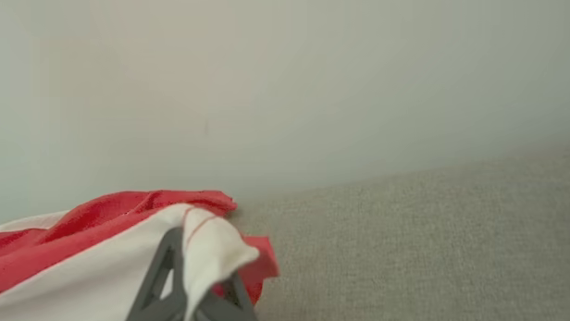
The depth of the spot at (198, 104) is 43.2cm.
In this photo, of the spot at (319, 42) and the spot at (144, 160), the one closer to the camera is the spot at (319, 42).
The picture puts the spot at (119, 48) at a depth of 41.5cm.
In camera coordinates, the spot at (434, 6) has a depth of 37.4cm.
